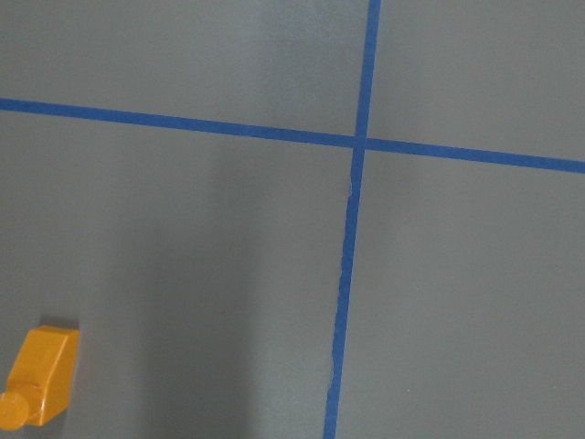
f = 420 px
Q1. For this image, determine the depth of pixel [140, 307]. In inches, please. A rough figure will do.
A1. Approx. 14 inches.

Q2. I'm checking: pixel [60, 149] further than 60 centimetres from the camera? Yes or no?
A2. No.

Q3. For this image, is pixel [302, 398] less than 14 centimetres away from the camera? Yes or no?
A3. No.

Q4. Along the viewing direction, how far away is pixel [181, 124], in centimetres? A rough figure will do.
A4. Approx. 36 centimetres.

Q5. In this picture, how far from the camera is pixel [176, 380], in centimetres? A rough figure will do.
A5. Approx. 34 centimetres.

